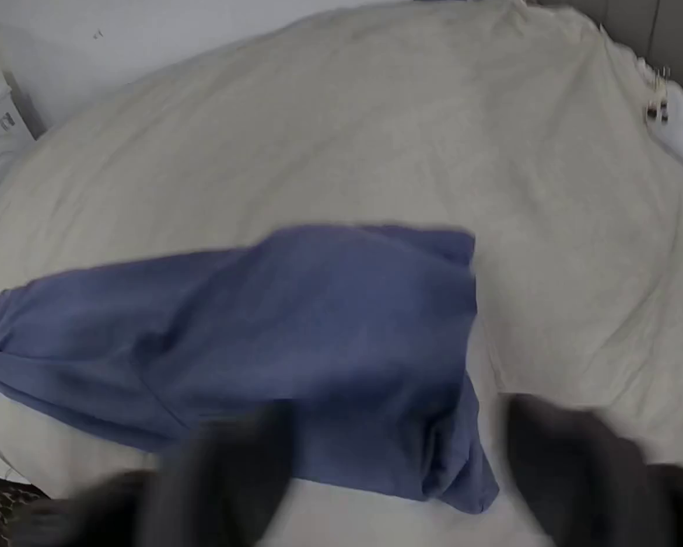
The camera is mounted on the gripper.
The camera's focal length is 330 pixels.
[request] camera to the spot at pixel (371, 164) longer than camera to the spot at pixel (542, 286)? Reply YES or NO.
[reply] YES
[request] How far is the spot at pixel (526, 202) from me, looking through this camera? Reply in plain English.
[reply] Around 232 millimetres.
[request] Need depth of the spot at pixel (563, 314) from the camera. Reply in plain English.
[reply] It's about 178 millimetres away.
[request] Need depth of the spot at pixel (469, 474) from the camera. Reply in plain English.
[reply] The spot at pixel (469, 474) sits about 155 millimetres away.
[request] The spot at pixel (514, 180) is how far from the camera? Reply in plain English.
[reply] Looks like 246 millimetres.
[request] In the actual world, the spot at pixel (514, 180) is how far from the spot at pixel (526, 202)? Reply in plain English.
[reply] roughly 26 millimetres
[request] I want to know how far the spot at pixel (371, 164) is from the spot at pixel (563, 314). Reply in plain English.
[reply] That's roughly 211 millimetres.
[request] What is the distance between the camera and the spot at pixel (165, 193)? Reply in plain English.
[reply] Somewhere near 366 millimetres.
